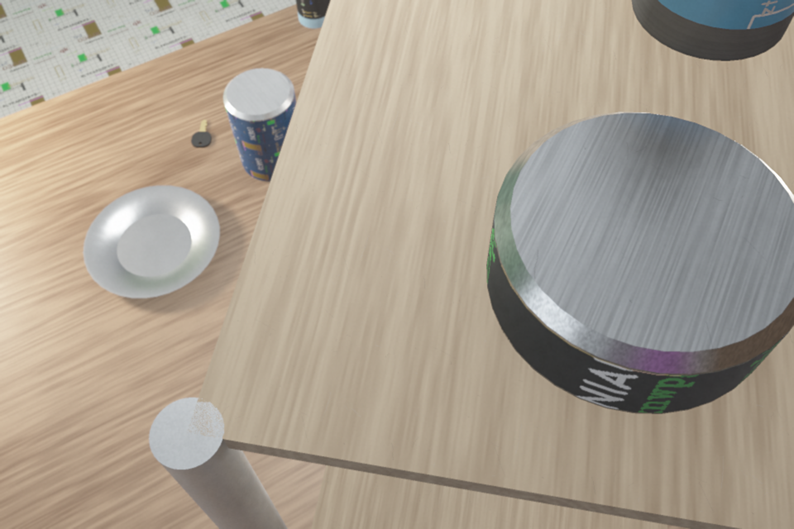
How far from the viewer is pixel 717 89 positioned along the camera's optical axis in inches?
11.00

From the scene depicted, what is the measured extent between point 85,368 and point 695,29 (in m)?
0.669

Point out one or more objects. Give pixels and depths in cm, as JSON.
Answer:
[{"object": "plate", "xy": [151, 241], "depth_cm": 84.2}]

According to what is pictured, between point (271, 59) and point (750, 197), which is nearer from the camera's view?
point (750, 197)

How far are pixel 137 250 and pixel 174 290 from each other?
0.076 metres

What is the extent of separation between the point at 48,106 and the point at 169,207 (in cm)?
23.9

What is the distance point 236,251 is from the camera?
2.749 ft

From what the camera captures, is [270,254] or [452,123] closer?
[270,254]

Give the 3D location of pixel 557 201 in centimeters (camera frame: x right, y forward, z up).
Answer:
(4.4, 21.2, 1.7)

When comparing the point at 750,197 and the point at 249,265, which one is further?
the point at 249,265

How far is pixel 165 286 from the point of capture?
802mm

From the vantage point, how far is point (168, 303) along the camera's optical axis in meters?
0.806

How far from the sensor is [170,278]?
81.0 cm

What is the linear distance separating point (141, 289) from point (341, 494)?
43.4cm

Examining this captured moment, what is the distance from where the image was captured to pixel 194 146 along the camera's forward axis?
91.5 cm

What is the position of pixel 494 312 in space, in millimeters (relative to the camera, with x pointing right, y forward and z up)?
(28, 228, -14)

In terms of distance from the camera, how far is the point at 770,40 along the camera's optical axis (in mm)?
284

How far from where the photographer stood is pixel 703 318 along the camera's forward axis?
192mm
